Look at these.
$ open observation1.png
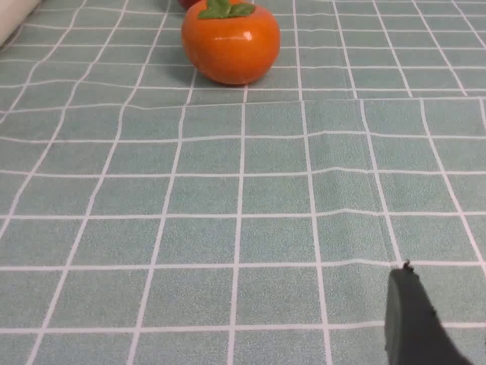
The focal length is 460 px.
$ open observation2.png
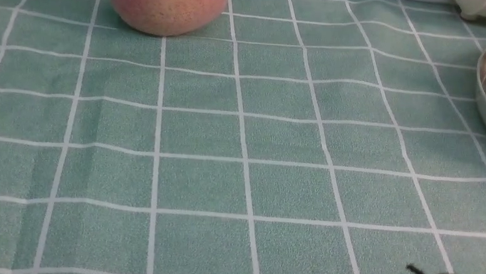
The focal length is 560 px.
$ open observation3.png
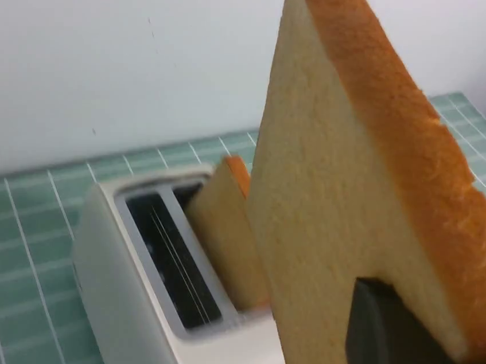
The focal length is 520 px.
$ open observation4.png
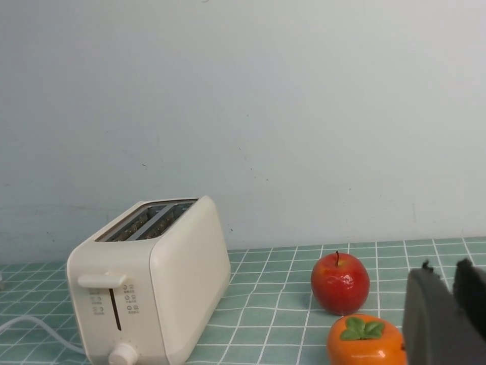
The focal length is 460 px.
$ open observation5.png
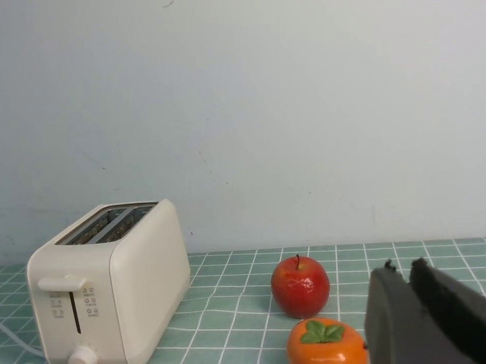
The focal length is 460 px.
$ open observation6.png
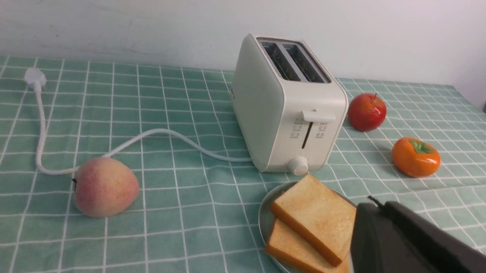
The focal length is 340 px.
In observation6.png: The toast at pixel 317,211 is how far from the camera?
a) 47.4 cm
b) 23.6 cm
a
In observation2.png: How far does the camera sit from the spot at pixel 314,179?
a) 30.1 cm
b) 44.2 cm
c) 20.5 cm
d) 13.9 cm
a
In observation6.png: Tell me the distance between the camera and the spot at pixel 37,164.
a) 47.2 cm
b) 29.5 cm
a
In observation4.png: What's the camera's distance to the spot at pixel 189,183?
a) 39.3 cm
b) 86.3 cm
b
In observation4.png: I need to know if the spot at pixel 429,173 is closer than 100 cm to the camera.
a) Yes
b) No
a
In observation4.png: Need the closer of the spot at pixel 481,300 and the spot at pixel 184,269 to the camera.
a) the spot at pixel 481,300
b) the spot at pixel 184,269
a
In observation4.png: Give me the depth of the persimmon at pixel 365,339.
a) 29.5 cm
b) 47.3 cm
b
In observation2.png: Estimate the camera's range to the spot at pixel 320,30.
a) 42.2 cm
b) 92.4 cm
a
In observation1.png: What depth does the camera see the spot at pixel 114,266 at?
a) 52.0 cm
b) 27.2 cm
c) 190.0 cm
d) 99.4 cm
b
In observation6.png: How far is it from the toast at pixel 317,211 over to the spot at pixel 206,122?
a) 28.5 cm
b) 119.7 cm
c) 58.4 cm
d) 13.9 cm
a
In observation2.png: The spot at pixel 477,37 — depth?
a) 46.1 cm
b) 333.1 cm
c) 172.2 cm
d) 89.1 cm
a
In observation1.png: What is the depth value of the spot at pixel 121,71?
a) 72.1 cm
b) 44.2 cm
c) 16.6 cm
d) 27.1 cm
b
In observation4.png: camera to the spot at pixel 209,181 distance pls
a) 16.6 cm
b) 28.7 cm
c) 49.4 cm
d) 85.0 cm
d
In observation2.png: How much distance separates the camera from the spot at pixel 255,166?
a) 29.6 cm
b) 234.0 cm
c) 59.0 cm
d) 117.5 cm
a
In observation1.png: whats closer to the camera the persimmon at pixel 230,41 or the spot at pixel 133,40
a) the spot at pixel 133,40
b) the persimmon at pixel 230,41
b
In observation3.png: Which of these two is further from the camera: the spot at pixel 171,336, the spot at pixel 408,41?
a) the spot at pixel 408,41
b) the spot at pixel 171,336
a
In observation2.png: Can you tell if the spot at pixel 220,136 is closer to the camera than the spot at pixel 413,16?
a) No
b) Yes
b
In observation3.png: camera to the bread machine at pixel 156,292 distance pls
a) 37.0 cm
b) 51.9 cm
a
